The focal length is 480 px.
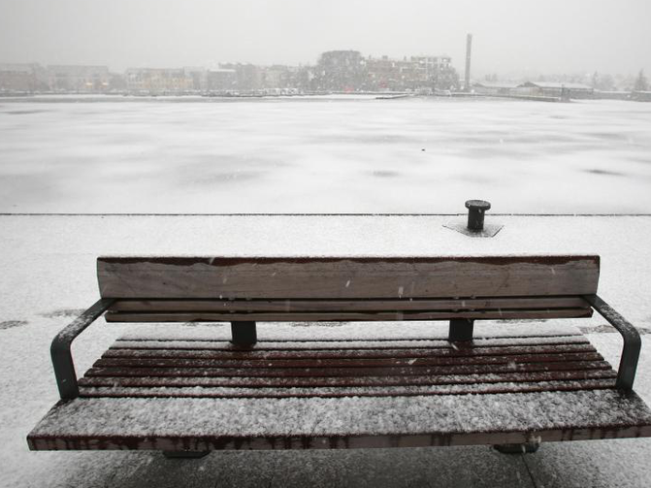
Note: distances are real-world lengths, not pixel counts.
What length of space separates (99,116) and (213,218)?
908 inches

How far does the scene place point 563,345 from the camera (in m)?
2.65

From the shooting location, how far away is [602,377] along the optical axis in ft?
7.78

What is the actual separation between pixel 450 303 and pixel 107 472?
2002 millimetres

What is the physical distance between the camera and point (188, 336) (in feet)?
9.27

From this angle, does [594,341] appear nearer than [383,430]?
No

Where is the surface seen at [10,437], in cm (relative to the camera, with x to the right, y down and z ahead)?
(-179, 110, 280)

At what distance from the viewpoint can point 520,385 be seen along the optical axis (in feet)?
7.65

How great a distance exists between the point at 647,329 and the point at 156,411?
3.76 meters

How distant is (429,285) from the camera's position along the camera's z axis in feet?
8.34

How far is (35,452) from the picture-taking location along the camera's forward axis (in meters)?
2.70

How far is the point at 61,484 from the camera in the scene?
8.13 feet

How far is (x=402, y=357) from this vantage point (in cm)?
258

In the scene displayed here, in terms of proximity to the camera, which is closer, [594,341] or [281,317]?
[281,317]

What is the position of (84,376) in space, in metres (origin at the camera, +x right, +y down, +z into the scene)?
(-1.21, 0.67, 2.46)

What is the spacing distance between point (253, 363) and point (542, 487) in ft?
5.21

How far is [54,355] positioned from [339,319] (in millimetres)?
1361

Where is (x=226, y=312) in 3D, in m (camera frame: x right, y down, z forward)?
(-0.53, 0.37, 2.61)

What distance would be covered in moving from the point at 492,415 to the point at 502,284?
698mm

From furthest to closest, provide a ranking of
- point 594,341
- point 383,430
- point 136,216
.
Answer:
point 136,216 → point 594,341 → point 383,430

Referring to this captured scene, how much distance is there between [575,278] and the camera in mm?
2534

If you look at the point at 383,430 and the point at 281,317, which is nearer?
the point at 383,430

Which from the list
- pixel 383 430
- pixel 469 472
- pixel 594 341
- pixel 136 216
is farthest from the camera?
pixel 136 216
